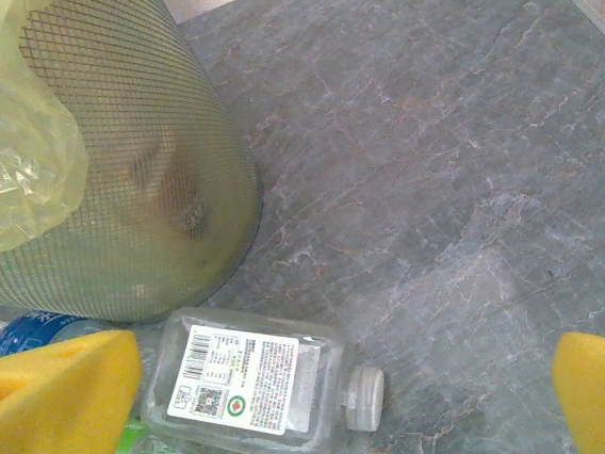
From the tips of the fingers, how far is it to the white-labelled bottle at x=251, y=379? (in inches) Round it. Leave out the unit. 9
